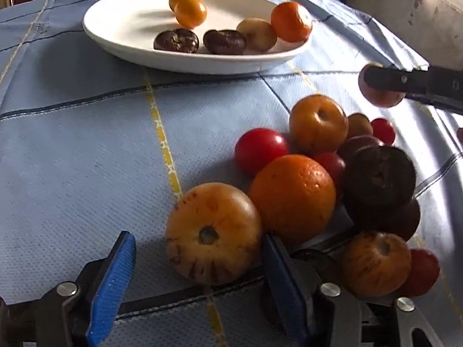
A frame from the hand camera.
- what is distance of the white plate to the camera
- about 0.289 meters
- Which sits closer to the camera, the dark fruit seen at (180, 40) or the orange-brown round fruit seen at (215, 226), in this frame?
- the orange-brown round fruit
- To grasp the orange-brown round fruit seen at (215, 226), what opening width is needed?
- about 0.042 meters
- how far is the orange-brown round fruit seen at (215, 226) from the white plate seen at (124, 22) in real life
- about 0.288 meters
